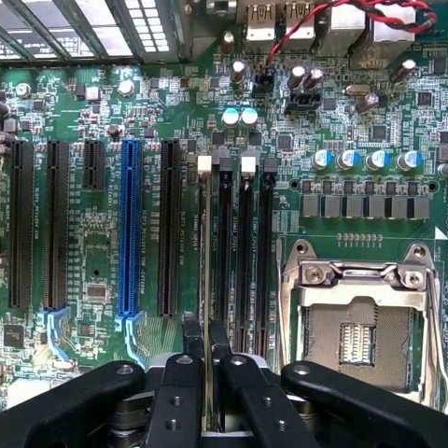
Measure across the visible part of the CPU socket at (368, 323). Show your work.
Real span ≈ 7.5 cm
Endpoints: (279, 321), (440, 325)
Span in pixels = √((440 - 279)² + (325 - 321)²) = 161 px
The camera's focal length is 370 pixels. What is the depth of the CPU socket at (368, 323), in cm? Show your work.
Distance = focal length · real span / span in pixels = 370 · 7.5 / 161 = 17.2 cm
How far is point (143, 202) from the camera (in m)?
0.20
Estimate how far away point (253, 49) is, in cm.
18.2
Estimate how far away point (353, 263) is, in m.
0.18
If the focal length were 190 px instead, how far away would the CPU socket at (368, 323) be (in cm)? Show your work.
Distance = focal length · real span / span in pixels = 190 · 7.5 / 161 = 8.9 cm
